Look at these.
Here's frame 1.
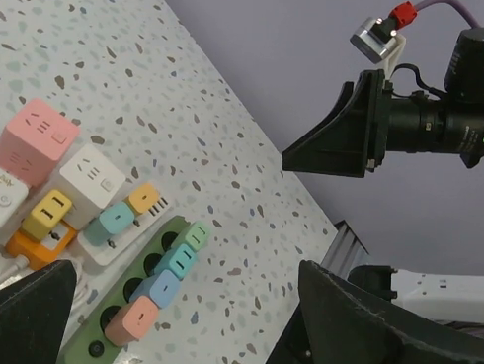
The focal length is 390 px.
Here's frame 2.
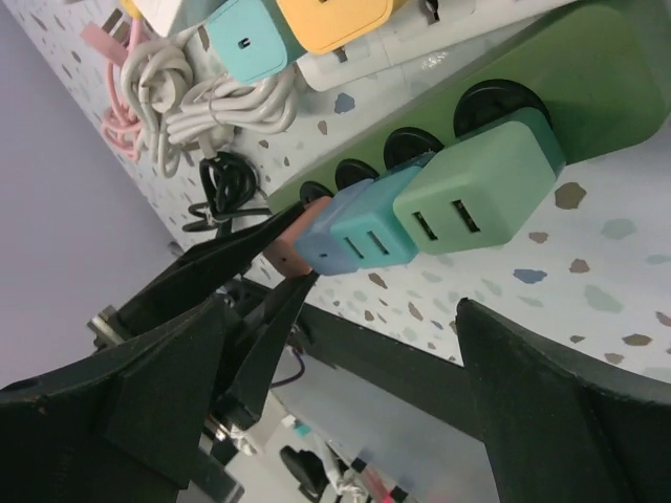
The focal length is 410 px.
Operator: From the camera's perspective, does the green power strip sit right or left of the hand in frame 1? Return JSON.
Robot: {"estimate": "left"}
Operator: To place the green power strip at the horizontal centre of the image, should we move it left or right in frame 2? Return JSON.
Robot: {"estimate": "left"}
